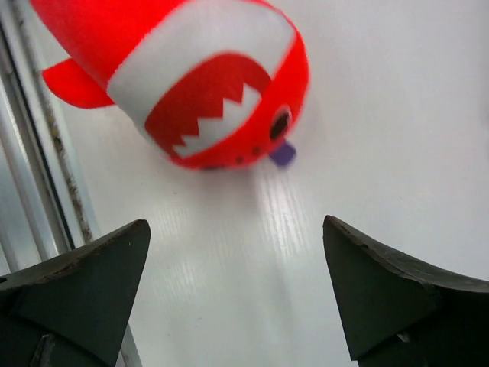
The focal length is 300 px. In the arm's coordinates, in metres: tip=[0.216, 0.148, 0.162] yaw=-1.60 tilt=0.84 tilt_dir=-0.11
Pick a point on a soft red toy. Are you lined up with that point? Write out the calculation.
Soft red toy: pixel (208, 76)
Spot straight below the gripper: (229, 201)
Error right in the picture ≈ -0.012 m
Error up in the picture ≈ 0.071 m
Picture right, in the arm's axes = (cos(yaw), sin(yaw)) = (cos(-1.60), sin(-1.60)) = (-0.029, -1.000)
Picture up, in the arm's axes = (-sin(yaw), cos(yaw)) = (1.000, -0.029)
Move = error right · picture right + error up · picture up = -0.012 · (-0.029, -1.000) + 0.071 · (1.000, -0.029) = (0.071, 0.010) m
Target = tip + move = (0.216, 0.148) + (0.071, 0.010) = (0.287, 0.158) m
Length of the move = √(0.071² + 0.010²) = 0.072 m
Lined up (within 0.02 m)? 0.072 ≥ 0.02, so no
